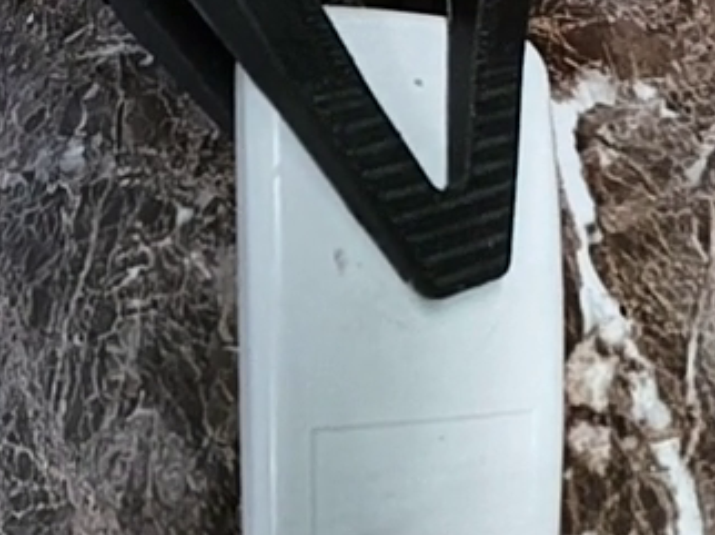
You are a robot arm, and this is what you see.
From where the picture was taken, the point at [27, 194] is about 23 centimeters away.
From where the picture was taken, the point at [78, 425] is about 19 centimeters away.
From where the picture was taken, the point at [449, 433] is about 11 centimeters away.
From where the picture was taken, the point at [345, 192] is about 11 centimeters away.
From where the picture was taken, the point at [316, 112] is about 10 centimeters away.
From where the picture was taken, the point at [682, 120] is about 16 centimeters away.
